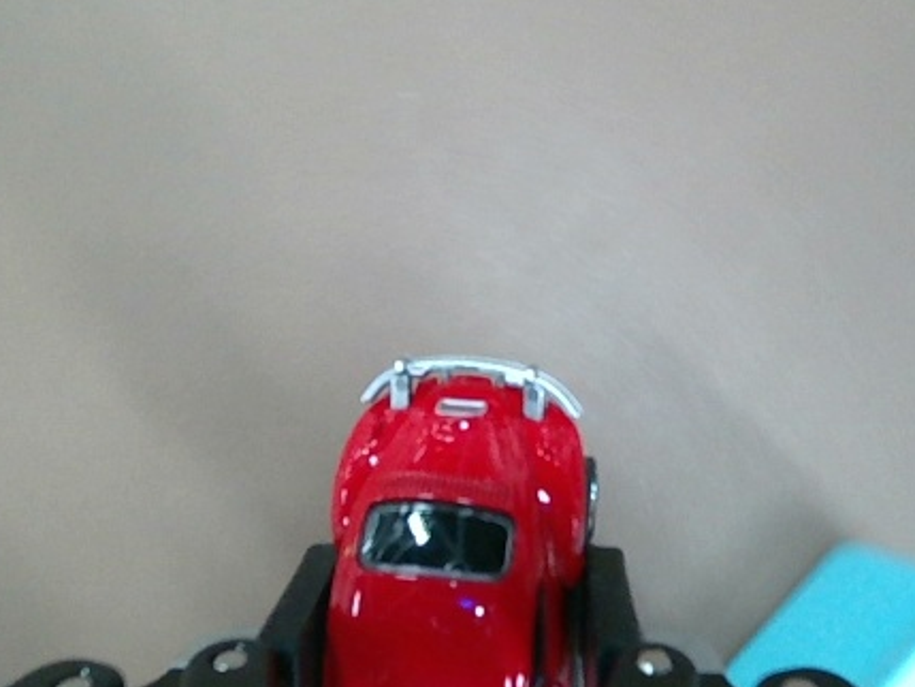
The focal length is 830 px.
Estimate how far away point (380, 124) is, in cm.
30.7
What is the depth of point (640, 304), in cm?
30.1
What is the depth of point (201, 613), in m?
0.293
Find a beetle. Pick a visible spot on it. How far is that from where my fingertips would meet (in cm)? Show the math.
Where the fingertips would meet: pixel (469, 596), depth: about 16.4 cm
Beetle: pixel (468, 478), depth: about 13.3 cm
Forward = object depth - fingertip depth = 13.3 - 16.4 = -3.1 cm
Right of the fingertips: about 0.2 cm
Down from the fingertips: about -3.0 cm
Straight-line distance = sqrt(forward^2 + right^2 + down^2) = sqrt((-3.1)^2 + 0.2^2 + (-3.0)^2) = 4.3 cm
